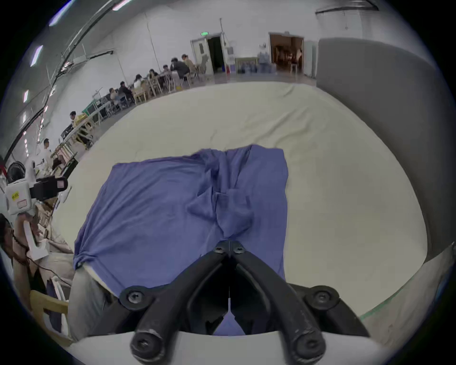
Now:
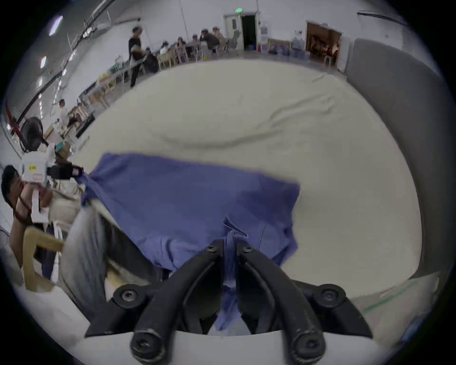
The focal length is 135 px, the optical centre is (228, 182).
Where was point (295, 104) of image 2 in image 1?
[271, 128]
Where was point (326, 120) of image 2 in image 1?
[307, 139]
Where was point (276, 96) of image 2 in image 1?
[250, 122]
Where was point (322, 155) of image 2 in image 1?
[308, 186]
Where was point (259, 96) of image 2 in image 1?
[232, 126]
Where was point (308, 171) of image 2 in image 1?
[295, 212]
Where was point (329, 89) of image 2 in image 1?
[304, 99]
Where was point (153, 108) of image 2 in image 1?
[127, 153]
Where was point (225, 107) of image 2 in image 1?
[197, 147]
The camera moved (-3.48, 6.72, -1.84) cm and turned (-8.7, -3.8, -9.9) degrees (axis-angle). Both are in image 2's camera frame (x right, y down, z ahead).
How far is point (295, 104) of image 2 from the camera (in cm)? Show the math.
In image 1: (271, 128)
Lens distortion: too large to triangulate
Depth by eye ≈ 39.0 cm
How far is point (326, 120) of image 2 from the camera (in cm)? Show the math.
In image 1: (307, 139)
Lens distortion: too large to triangulate
Depth by eye ≈ 33.6 cm
